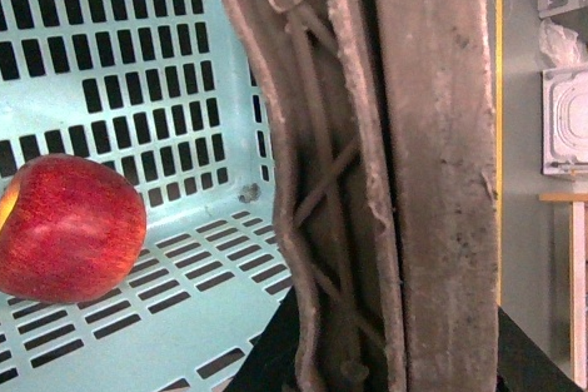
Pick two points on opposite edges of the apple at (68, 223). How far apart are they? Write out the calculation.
Physical size ≈ 7.4 cm
Edge pixels: (43, 301), (89, 162)
Size in the image = √((89 - 43)² + (301 - 162)²) = 146 px
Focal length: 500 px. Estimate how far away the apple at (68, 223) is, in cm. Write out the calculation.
Distance = focal length × physical size / size in the image = 500 × 7.4 / 146 = 25.3 cm
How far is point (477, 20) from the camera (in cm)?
6.6
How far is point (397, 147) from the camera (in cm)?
7.0
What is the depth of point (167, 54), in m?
0.332
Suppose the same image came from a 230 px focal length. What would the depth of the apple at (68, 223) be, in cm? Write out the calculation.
Distance = focal length × physical size / size in the image = 230 × 7.4 / 146 = 11.7 cm
